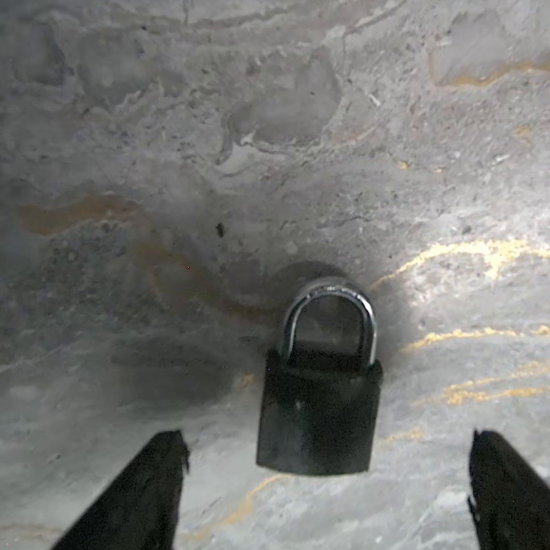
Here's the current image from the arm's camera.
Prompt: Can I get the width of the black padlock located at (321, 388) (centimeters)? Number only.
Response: 3.0

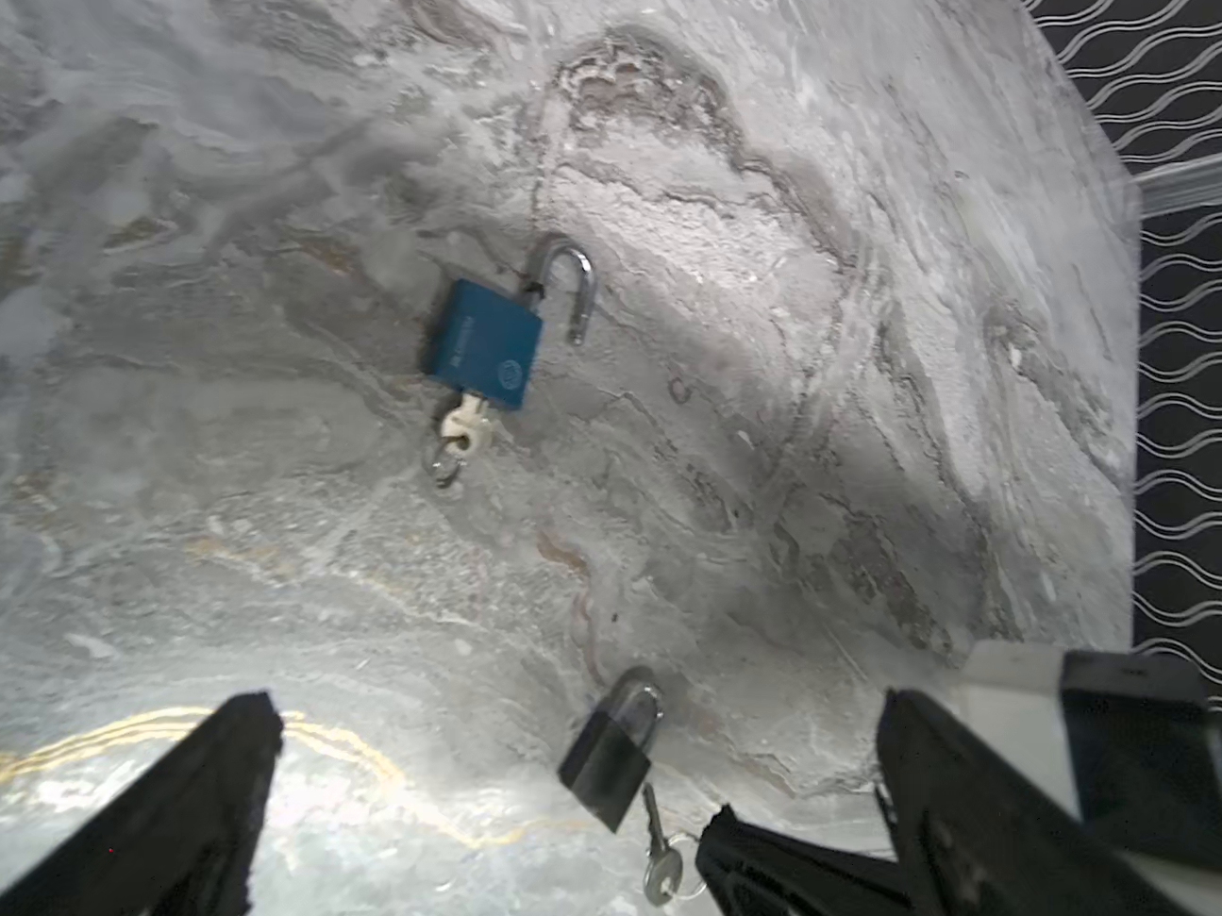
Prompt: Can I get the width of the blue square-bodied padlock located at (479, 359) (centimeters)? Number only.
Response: 3.5

